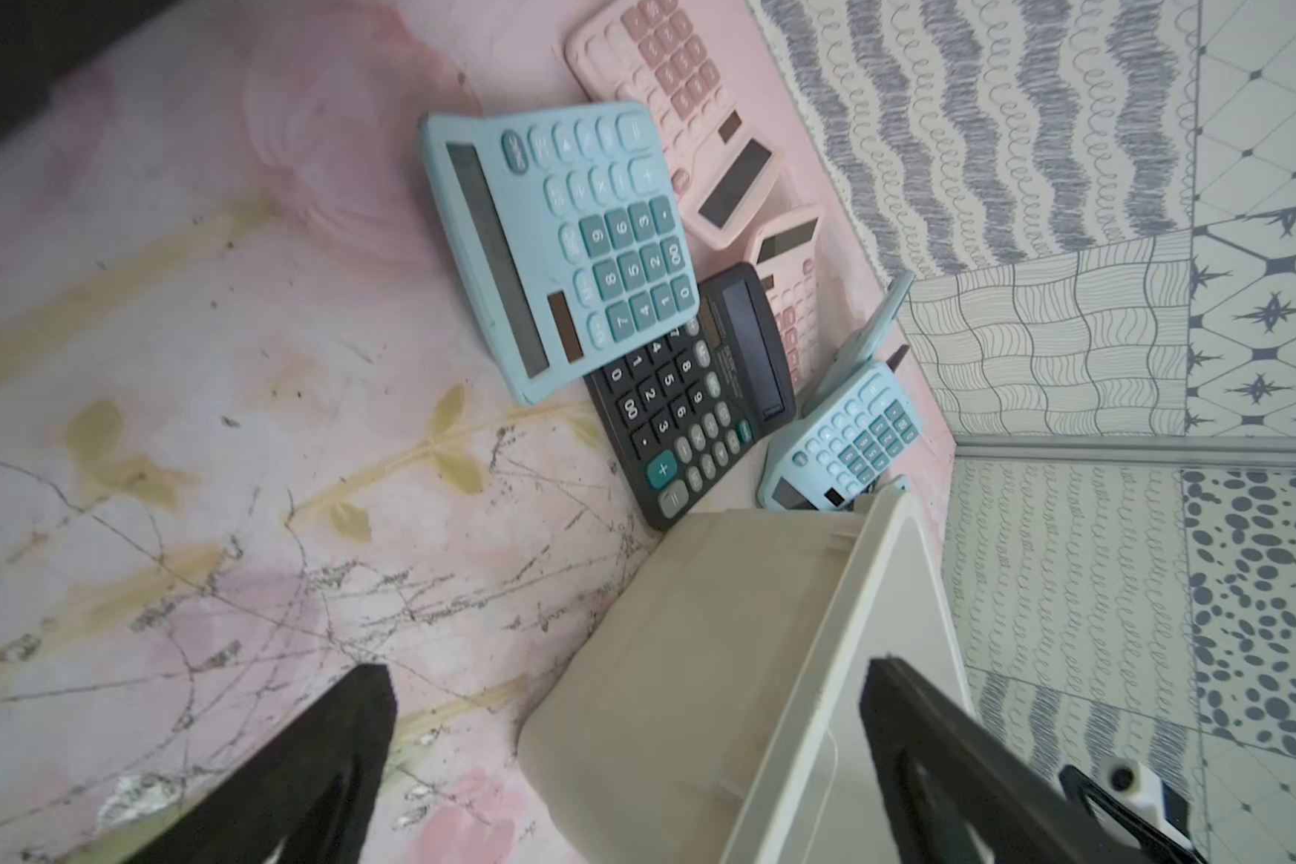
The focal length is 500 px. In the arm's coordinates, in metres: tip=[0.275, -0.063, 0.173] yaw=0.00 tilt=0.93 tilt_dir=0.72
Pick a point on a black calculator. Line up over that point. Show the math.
Black calculator: at (694, 395)
Spot straight below the gripper: (358, 564)
Error right in the picture ≈ 0.192 m
Error up in the picture ≈ 0.078 m
Picture right, in the arm's axes = (cos(yaw), sin(yaw)) = (cos(0.00), sin(0.00)) = (1.000, 0.000)
Picture up, in the arm's axes = (-sin(yaw), cos(yaw)) = (0.000, 1.000)
Move = error right · picture right + error up · picture up = 0.192 · (1.000, 0.000) + 0.078 · (0.000, 1.000) = (0.192, 0.078) m
New position = tip + move = (0.275, -0.063) + (0.192, 0.078) = (0.467, 0.015) m
Length of the move = √(0.192² + 0.078²) = 0.207 m
Already lined up (within 0.02 m)? 0.207 ≥ 0.02, so no
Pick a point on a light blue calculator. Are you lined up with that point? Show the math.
Light blue calculator: at (556, 200)
Spot straight below the gripper: (358, 564)
Error right in the picture ≈ 0.072 m
Error up in the picture ≈ 0.158 m
Picture right, in the arm's axes = (cos(yaw), sin(yaw)) = (cos(0.00), sin(0.00)) = (1.000, 0.000)
Picture up, in the arm's axes = (-sin(yaw), cos(yaw)) = (0.000, 1.000)
Move = error right · picture right + error up · picture up = 0.072 · (1.000, 0.000) + 0.158 · (0.000, 1.000) = (0.072, 0.158) m
New position = tip + move = (0.275, -0.063) + (0.072, 0.158) = (0.347, 0.095) m
Length of the move = √(0.072² + 0.158²) = 0.174 m
Lined up (within 0.02 m)? 0.174 ≥ 0.02, so no
